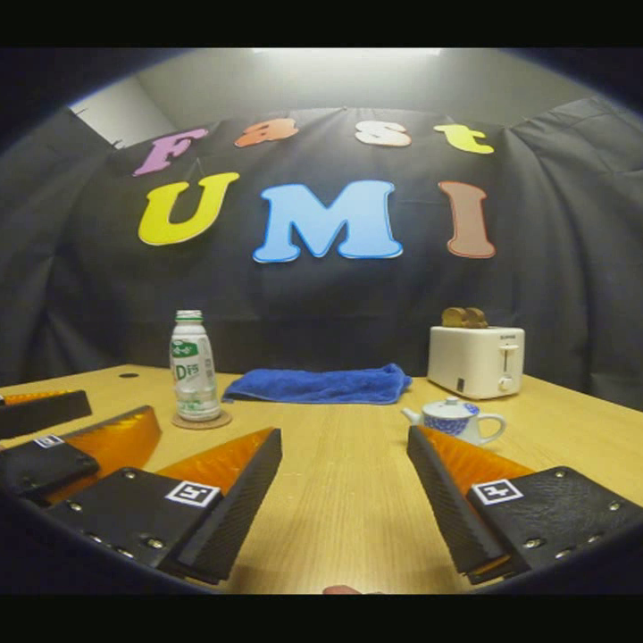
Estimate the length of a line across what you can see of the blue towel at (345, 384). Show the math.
Real span ≈ 35.8 cm
Endpoints: (230, 384), (409, 384)
Span in pixels = 409 - 230 = 179 px
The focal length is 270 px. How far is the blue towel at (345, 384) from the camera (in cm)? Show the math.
Distance from the camera = focal length × real span / span in pixels = 270 × 35.8 / 179 = 54.0 cm
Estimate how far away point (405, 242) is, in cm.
61.5
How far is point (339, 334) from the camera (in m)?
0.65
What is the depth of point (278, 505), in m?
0.19
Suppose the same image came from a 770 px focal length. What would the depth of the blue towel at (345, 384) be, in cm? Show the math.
Distance from the camera = focal length × real span / span in pixels = 770 × 35.8 / 179 = 154.0 cm
